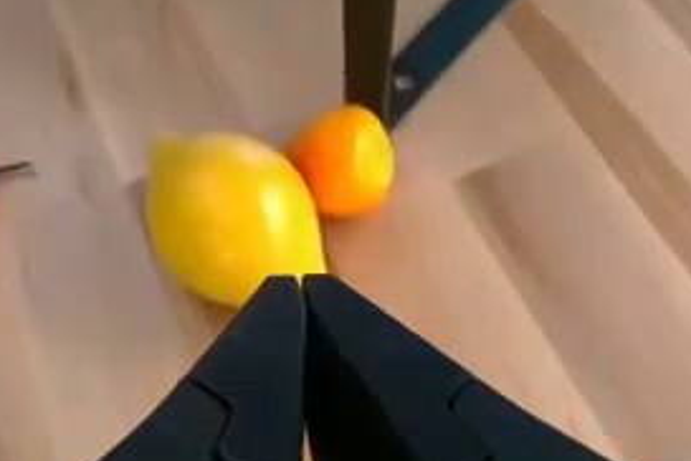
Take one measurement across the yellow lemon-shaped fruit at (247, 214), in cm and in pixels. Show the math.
Real size ≈ 4.5 cm
Edges: (150, 234), (311, 202)
Size in the image = sqrt((311 - 150)^2 + (234 - 202)^2) = 164 px
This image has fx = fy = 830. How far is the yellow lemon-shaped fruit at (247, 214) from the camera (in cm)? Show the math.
Distance from the camera = focal length * real size / size in the image = 830 * 4.5 / 164 = 22.8 cm
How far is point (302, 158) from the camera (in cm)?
23.1
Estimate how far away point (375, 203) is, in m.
0.230
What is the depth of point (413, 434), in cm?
6.4
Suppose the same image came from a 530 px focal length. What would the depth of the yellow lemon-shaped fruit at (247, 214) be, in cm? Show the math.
Distance from the camera = focal length * real size / size in the image = 530 * 4.5 / 164 = 14.5 cm
